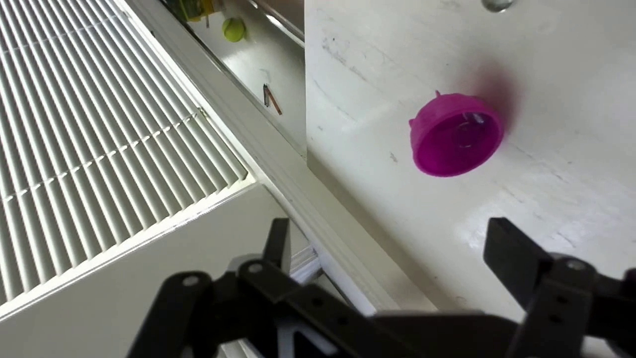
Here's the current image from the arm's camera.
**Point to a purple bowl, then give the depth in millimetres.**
(459, 141), 259 mm

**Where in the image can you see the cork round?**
The camera can't see the cork round from here.

